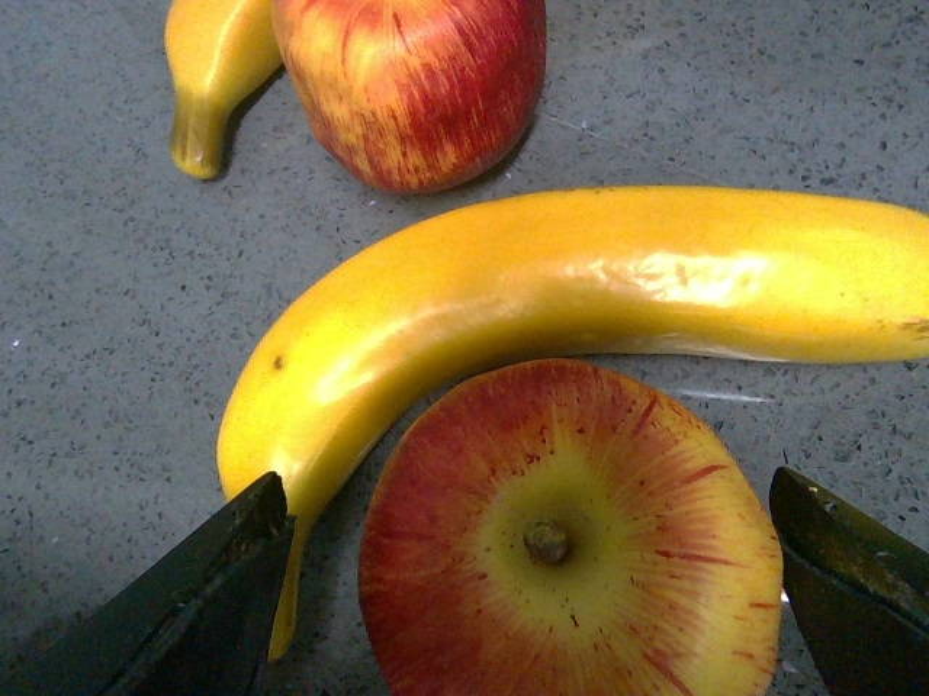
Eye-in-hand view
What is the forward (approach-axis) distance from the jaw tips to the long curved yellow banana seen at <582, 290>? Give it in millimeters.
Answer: 38
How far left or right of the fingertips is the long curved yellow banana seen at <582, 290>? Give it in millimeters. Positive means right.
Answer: 17
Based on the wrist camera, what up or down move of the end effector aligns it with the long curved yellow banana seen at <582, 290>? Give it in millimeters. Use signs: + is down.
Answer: -19
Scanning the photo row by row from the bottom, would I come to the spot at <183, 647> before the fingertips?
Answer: yes
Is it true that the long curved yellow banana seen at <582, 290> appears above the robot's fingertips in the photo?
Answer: yes
